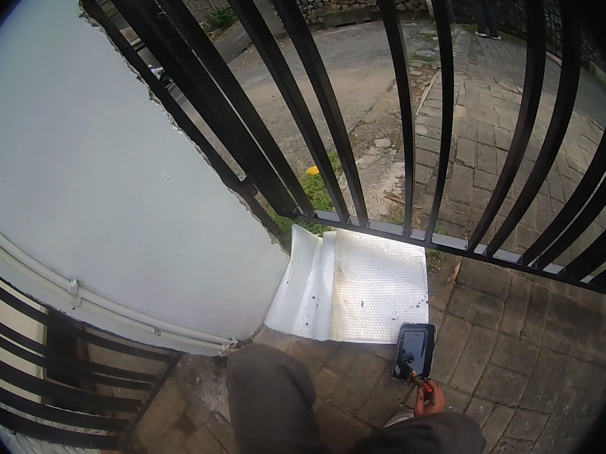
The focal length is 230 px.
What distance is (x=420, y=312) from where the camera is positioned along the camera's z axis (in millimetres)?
627

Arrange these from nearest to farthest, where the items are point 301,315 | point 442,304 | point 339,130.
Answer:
point 339,130 → point 442,304 → point 301,315

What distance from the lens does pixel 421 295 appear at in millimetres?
649

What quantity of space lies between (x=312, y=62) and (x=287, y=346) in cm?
80.0

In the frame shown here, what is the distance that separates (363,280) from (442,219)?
14.71 inches

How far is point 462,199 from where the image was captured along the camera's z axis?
0.765 metres

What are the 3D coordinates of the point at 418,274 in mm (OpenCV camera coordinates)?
(379, 152, 687)

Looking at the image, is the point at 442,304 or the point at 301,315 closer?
the point at 442,304

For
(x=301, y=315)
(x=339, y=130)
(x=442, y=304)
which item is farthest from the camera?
(x=301, y=315)

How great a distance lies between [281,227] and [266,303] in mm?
328

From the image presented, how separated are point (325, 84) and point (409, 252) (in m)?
0.601

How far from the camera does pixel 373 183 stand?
95.9 centimetres

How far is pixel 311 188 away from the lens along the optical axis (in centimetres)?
108.2

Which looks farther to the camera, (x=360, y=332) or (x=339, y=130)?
(x=360, y=332)

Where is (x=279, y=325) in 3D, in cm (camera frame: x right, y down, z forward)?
(-7.7, 33.1, 73.1)

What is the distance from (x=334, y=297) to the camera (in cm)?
71.6

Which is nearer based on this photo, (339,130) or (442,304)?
(339,130)

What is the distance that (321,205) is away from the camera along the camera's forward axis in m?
0.976

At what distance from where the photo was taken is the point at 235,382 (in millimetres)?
318

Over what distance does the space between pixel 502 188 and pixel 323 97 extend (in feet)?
1.182

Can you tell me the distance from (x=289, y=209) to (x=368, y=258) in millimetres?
322

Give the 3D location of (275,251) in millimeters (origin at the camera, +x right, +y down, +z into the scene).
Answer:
(-86, 78, 727)

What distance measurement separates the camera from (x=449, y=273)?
0.656m
